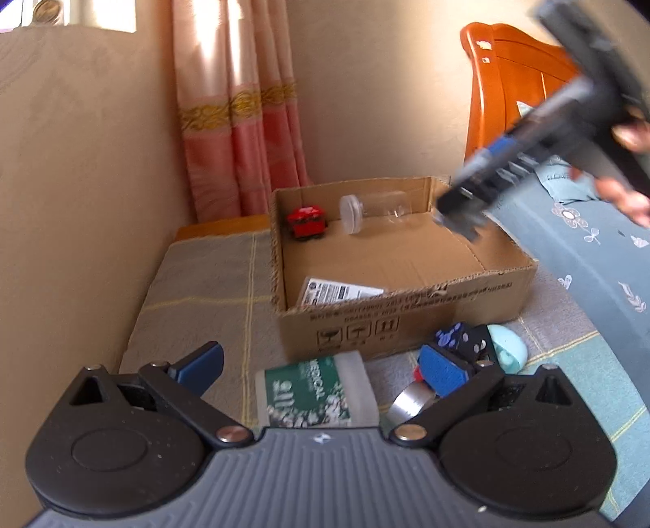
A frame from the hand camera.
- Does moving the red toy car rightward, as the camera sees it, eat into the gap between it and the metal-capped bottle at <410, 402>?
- Yes
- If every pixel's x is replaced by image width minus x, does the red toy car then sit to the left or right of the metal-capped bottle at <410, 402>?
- Right
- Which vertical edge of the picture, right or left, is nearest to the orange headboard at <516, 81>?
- Right
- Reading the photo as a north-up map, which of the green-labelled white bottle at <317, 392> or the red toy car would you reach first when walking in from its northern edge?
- The red toy car
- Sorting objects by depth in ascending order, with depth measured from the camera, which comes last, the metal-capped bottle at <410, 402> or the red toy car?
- The red toy car
